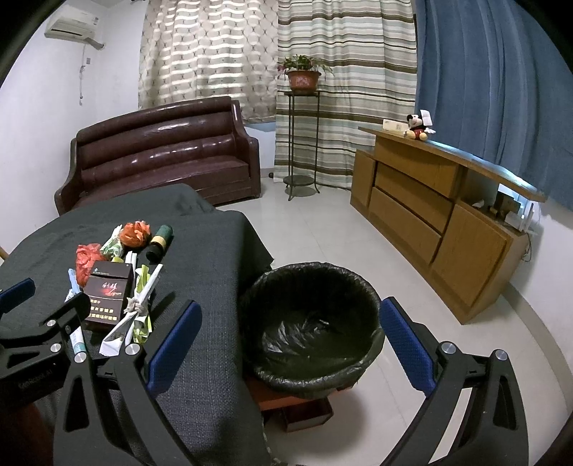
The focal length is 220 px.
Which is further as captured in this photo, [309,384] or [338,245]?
[338,245]

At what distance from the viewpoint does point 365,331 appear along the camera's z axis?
31.5 cm

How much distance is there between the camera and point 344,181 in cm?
203.9

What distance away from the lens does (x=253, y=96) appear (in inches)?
73.84

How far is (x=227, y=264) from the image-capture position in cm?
25.2

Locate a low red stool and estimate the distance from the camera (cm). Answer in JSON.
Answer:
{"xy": [298, 409], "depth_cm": 42.5}

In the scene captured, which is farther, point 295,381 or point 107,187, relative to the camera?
point 107,187

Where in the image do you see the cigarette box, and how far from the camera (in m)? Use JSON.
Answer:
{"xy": [109, 292], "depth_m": 0.165}

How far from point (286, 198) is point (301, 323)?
1564mm

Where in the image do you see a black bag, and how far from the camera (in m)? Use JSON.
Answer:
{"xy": [311, 322], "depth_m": 0.437}

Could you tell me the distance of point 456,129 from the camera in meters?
1.020

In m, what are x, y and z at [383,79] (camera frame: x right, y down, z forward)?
(0.776, -1.346, 1.339)

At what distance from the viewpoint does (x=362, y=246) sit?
1.299 meters

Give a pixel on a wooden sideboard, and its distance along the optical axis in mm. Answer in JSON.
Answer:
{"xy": [437, 215], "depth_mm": 865}

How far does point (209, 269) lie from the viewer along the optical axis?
0.244m

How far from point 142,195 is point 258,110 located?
75.28 inches

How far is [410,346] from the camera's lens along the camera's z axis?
0.234 ft

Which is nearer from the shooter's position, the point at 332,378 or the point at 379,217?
the point at 332,378

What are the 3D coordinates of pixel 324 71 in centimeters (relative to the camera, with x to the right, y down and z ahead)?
(30.4, -150.9, 151.1)

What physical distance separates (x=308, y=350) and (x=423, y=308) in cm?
77.7

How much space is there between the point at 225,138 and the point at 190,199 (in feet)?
5.572
